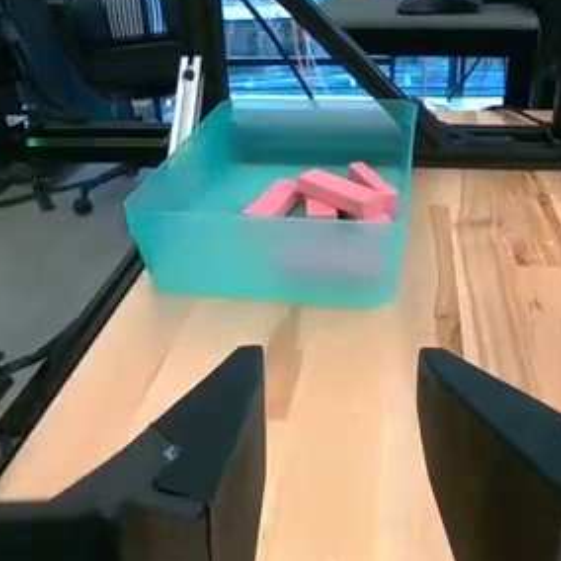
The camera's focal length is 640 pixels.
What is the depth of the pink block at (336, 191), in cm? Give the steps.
Physical size ≈ 7.5 cm
Edges: (301, 177), (384, 210)
Size in the image = √((384 − 301)² + (210 − 177)²) = 89 px
Distance from the camera = focal length × physical size ÷ size in the image = 640 × 7.5 ÷ 89 = 53.9 cm
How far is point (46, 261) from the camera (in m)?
2.26
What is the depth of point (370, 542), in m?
0.27
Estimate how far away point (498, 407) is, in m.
0.08
